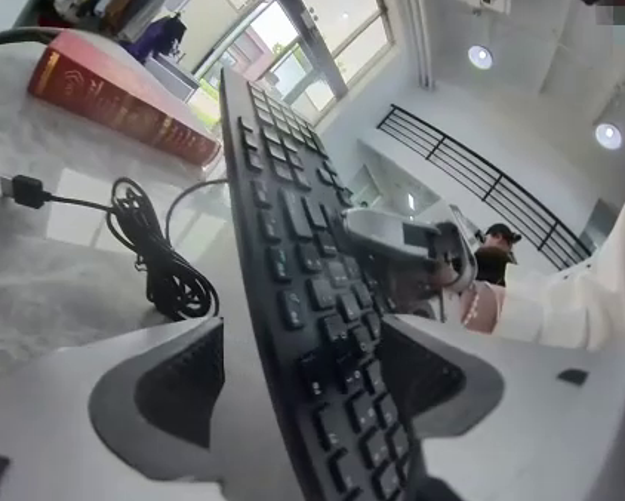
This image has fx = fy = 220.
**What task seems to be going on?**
Picking up or moving a keyboard.

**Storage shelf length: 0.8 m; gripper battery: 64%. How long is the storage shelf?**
The storage shelf is 0.8 m long.

**Please determine whether the point at (x=168, y=49) is closer to the camera than the red hardback book at pixel (x=122, y=107).**
No.

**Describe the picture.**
A gripper holds a black keyboard on edge above a pale surface with a thick red book and a coiled black cable, with a person in a cap, a railing and windows in the background.

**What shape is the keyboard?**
The keyboard is a long, flat rectangle.

